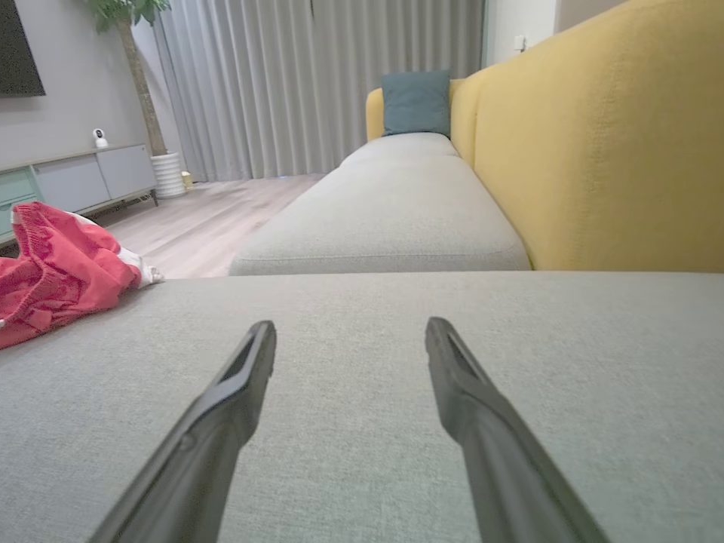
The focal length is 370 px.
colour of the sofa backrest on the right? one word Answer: yellow
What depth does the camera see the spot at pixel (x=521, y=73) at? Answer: That's 86.0 cm.
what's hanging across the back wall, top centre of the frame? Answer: grey curtains
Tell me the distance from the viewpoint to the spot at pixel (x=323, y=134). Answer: Approximately 371.6 cm.
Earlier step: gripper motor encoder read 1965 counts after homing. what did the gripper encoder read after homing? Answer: 1965 counts
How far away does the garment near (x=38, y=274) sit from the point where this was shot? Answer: It's about 39.4 cm away.
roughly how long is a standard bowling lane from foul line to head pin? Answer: It's 60 feet, about 18.3 m.
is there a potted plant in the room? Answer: Yes, there's one in a white pot near the curtains.
